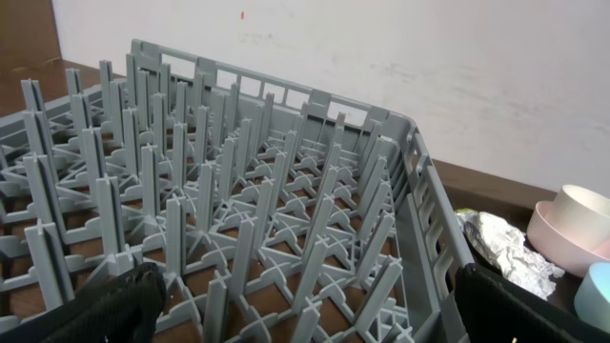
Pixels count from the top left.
Which way and how far, horizontally and vertically, to line the fingers up with the light blue bowl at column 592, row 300? No need to be exact. Answer: right 292 mm; down 184 mm
Which direction, left or right, aligns the end effector with the white tissue? Answer: right
What advance is still needed to bring the fingertips level with the grey dish rack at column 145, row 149? No need to be exact. Answer: 173 mm
Measured only along the gripper's pointing direction, how far away from the fingertips is the light blue bowl? No need to be exact. Answer: 154 mm
Left or right of the gripper: the grey dish rack? Answer: left
